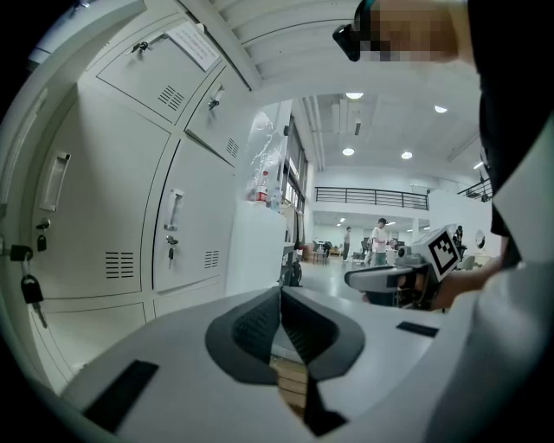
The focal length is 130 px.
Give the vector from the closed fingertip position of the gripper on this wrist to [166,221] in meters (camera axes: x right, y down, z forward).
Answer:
(-0.290, -0.057, 0.166)

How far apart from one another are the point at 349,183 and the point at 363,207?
3.656 ft

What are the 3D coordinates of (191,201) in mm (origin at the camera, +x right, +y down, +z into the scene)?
(-253, -64, 346)

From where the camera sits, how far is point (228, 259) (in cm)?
56.2

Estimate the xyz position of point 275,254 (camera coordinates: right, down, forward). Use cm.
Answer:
(-1.0, 21.8, 86.7)

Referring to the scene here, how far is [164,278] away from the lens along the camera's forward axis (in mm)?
268

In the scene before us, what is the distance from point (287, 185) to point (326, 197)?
2419mm

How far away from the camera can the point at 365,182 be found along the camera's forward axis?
461.1 cm

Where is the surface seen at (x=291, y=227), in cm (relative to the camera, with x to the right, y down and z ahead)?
(22.8, 7.4, 210.1)

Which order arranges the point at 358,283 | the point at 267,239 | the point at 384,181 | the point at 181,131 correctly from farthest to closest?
the point at 384,181 → the point at 267,239 → the point at 181,131 → the point at 358,283

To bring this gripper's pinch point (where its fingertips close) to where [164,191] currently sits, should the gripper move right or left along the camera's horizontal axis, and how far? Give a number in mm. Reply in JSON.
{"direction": "left", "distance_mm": 298}

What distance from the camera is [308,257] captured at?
13.394 feet

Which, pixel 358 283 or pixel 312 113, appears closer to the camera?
pixel 358 283

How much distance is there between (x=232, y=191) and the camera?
0.523 m

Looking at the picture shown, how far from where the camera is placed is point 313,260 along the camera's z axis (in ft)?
13.261

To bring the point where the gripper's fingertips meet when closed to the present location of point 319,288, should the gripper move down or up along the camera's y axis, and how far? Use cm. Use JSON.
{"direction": "down", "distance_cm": 111.9}

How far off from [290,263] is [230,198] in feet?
4.518

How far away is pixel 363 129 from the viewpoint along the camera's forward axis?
3369 mm

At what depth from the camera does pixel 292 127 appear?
350.1cm

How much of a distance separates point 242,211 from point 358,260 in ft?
16.507

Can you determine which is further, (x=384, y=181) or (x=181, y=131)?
(x=384, y=181)

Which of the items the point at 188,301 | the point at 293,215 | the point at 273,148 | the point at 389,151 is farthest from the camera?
the point at 389,151

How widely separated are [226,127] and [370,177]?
5952 millimetres

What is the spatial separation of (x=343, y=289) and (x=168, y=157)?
2779 mm

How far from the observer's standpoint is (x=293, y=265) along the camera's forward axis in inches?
78.28

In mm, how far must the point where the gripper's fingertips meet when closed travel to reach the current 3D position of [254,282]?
587

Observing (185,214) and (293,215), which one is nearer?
(185,214)
